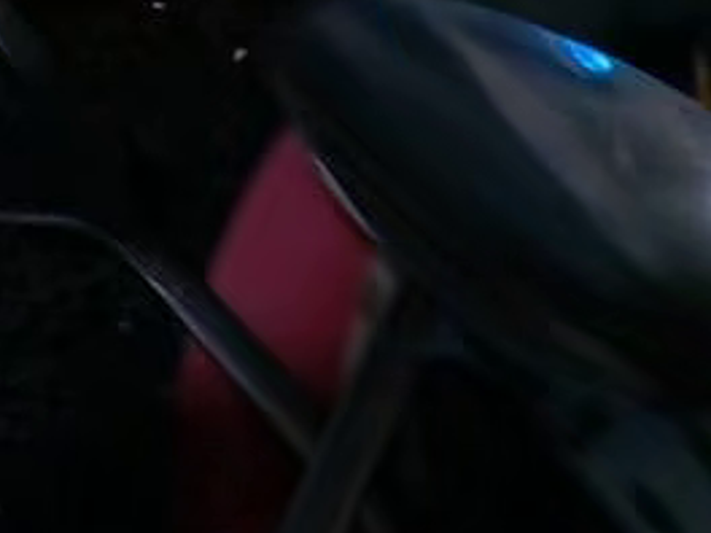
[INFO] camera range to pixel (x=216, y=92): 172 millimeters.
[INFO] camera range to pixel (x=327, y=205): 134 millimeters.
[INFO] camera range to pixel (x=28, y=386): 140 millimeters.
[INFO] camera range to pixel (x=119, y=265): 151 millimeters.
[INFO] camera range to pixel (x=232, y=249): 136 millimeters.
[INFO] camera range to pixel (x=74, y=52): 173 millimeters.
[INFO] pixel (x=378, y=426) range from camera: 97 millimeters.
